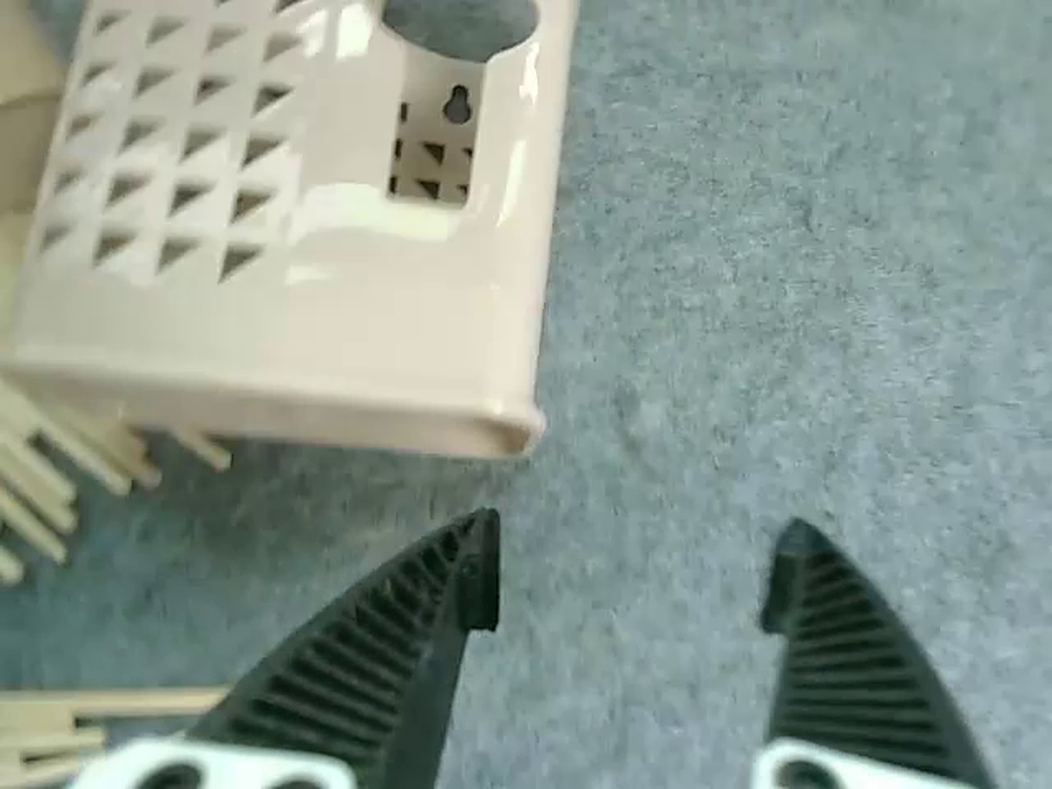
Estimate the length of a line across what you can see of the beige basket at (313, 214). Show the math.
True span ≈ 13.5 cm
Edges: (40, 189), (551, 232)
Apparent span = √((551 - 40)² + (232 - 189)²) = 513 px
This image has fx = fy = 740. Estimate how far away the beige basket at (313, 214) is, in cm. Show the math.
Depth = focal length · true span / apparent span = 740 · 13.5 / 513 = 19.5 cm
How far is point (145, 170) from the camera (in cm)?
19.6
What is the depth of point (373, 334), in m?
0.19
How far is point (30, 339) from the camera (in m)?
0.18
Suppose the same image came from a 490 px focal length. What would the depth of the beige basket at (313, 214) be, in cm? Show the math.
Depth = focal length · true span / apparent span = 490 · 13.5 / 513 = 12.9 cm
